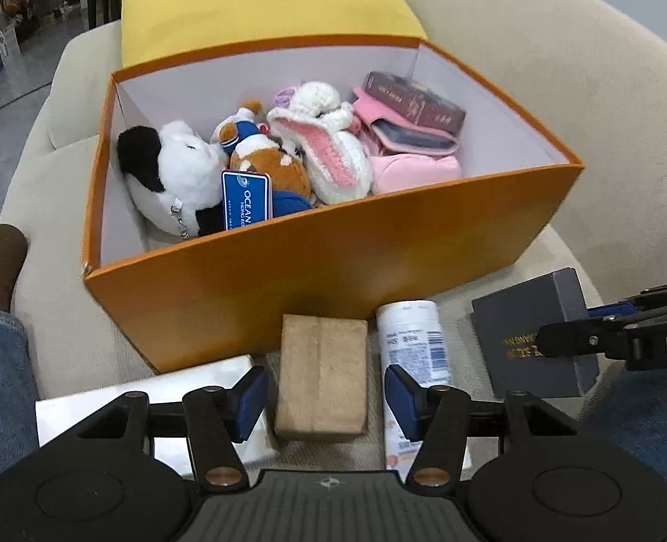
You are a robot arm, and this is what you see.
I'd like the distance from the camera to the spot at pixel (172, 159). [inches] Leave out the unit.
8
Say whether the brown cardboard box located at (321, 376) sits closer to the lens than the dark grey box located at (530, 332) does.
yes
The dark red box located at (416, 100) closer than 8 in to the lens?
no
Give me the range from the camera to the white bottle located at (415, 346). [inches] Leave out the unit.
8
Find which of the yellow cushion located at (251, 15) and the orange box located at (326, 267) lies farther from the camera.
yellow cushion
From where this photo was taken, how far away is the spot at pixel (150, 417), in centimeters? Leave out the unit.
8
